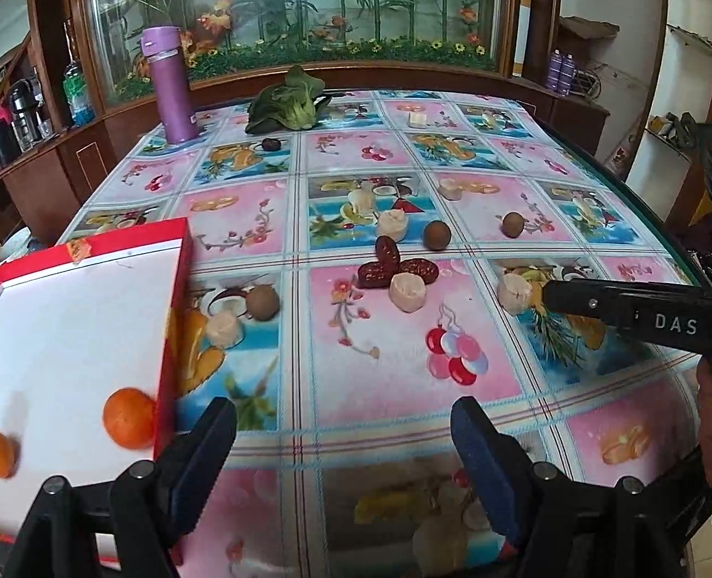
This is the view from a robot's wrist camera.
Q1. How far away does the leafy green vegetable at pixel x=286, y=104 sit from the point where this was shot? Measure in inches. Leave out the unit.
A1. 17.3

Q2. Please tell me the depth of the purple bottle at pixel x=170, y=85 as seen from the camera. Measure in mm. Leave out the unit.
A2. 415

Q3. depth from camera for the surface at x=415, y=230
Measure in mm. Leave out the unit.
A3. 293

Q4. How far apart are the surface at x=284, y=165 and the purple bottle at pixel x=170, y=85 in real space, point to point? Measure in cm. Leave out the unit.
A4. 28.5

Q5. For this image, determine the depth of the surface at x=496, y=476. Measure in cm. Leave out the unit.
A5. 7.1

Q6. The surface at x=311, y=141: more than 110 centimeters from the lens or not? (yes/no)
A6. no

